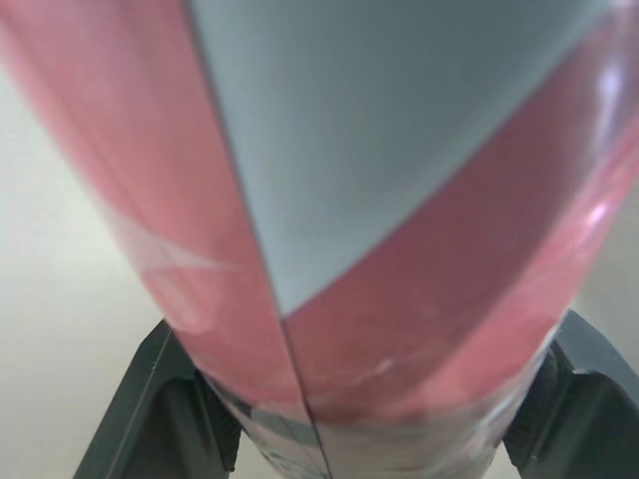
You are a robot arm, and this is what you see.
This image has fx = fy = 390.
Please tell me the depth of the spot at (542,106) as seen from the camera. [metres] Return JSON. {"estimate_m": 0.066}
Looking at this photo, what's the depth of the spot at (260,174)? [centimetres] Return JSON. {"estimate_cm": 5.6}
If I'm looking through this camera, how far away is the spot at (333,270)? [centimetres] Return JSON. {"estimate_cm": 5.1}
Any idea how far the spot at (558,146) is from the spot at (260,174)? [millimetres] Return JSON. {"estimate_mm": 57}
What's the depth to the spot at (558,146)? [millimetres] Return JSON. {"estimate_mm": 73}
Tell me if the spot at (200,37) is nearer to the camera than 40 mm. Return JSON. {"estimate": false}
